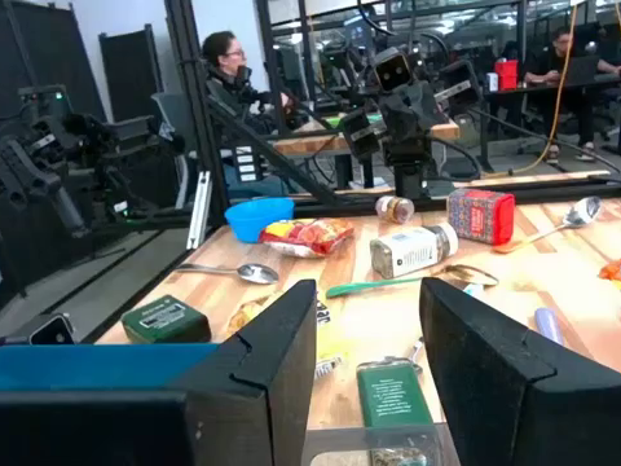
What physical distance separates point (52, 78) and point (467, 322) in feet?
11.290

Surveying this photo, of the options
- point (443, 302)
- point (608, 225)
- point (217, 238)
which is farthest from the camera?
point (217, 238)

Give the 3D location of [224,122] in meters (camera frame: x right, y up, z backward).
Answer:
(-0.151, 0.196, -0.756)

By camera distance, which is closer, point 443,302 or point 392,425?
point 443,302

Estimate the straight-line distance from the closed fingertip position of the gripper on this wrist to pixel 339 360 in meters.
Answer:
0.300

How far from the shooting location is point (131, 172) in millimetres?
901

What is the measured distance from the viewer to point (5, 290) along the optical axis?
244.0 cm

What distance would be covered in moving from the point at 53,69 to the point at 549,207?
3.228 metres

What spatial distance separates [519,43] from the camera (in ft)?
12.158

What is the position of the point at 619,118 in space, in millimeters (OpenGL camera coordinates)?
(3234, 1201, -4153)

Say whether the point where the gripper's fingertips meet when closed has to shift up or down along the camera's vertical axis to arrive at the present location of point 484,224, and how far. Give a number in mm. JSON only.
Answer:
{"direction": "up", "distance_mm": 29}

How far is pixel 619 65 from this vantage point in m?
3.743

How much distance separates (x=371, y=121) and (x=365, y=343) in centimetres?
33.4

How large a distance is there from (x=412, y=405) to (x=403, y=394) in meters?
0.012

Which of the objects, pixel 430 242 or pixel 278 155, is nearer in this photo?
pixel 430 242

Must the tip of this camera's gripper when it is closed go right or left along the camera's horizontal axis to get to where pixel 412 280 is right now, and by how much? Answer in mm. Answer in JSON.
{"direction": "right", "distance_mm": 105}

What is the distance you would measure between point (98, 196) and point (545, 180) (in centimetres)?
85.5

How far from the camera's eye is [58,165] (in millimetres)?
713

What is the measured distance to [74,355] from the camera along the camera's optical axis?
34.8 centimetres

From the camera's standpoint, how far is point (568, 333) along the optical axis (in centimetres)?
37.1

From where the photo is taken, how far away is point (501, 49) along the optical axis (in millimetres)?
3836

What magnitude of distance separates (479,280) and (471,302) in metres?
0.414

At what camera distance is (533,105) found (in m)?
3.862

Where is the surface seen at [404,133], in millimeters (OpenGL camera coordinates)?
(123, 130, -543)

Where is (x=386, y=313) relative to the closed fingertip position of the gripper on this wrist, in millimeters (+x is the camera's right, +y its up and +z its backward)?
(64, -69, -342)

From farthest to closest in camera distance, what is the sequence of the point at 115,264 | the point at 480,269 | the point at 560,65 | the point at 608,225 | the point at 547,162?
the point at 547,162, the point at 560,65, the point at 115,264, the point at 608,225, the point at 480,269

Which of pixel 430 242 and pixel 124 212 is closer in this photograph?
pixel 430 242
